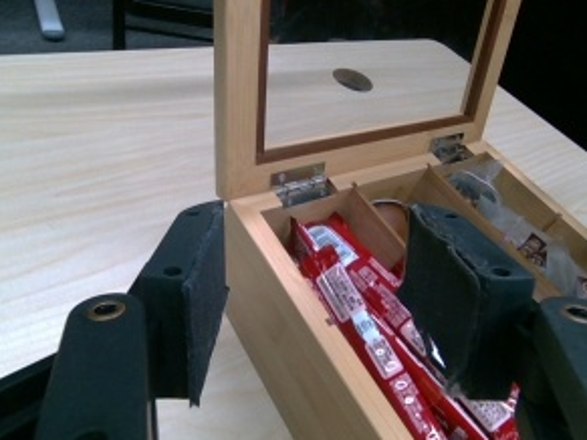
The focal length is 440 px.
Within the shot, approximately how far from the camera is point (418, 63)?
285 mm

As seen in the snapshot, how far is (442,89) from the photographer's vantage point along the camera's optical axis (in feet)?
1.012

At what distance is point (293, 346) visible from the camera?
20.6 centimetres

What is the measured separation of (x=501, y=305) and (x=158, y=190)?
10.93 inches

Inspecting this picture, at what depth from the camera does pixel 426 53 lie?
0.936ft

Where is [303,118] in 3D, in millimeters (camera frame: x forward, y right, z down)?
(244, 5, -57)

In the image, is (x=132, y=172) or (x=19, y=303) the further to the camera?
(x=132, y=172)

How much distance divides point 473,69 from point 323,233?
0.568 feet

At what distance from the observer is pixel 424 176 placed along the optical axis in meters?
0.302

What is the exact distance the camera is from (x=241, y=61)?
0.198 metres

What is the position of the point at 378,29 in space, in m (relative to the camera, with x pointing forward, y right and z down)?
(0.252, 0.049, -0.110)

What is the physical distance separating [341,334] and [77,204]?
19.8 cm

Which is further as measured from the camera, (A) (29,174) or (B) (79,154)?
(B) (79,154)

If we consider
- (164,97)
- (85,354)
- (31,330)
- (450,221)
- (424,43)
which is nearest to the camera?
(85,354)

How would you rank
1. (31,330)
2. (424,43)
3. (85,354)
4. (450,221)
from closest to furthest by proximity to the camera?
1. (85,354)
2. (450,221)
3. (31,330)
4. (424,43)

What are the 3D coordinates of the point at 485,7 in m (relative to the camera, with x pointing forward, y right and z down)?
(0.296, 0.129, -0.144)

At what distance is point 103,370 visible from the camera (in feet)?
0.187

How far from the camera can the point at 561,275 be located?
0.940 ft

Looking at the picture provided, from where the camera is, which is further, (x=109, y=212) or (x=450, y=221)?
(x=109, y=212)

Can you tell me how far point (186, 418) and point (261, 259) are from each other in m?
0.091

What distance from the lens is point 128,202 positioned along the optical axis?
0.300 metres

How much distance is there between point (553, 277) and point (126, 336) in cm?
29.5

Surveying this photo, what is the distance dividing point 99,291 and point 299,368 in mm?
127
